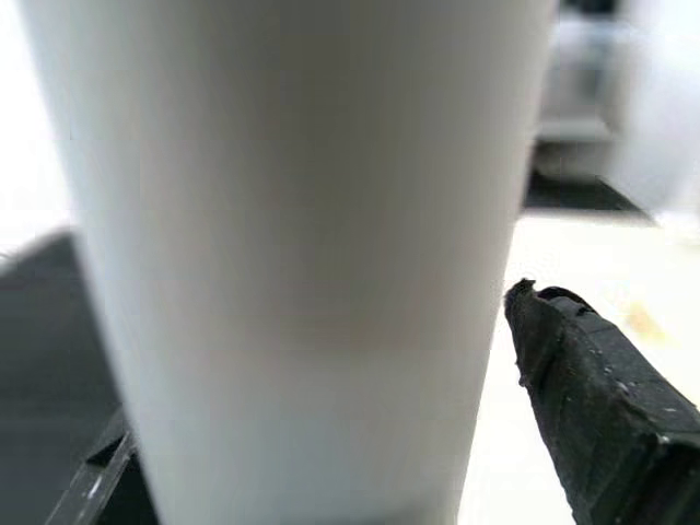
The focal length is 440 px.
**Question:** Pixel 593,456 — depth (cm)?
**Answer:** 6.3 cm

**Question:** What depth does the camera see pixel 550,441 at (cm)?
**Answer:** 8.3 cm

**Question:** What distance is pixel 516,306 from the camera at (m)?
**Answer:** 0.094 m

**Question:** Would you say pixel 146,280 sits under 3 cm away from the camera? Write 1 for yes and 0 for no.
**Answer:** 0

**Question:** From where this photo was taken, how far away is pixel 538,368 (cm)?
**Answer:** 8.4 cm

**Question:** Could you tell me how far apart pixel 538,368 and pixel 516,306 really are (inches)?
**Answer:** 0.6 in

